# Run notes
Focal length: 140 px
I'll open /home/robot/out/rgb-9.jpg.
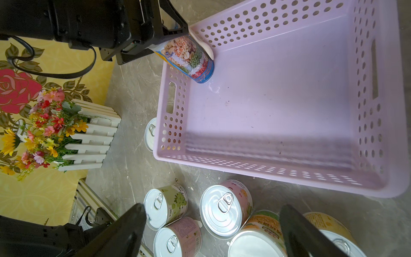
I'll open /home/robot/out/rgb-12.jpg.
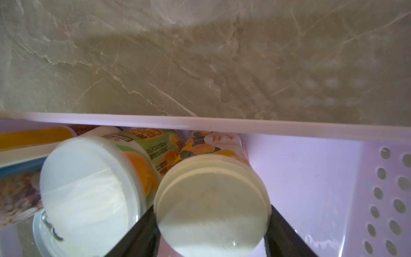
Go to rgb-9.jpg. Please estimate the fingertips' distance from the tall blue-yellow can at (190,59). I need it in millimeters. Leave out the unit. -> 265
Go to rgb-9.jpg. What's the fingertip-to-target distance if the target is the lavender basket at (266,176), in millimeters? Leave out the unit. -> 118
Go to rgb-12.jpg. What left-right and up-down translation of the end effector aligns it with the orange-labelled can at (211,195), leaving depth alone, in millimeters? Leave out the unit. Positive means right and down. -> (1, -30)
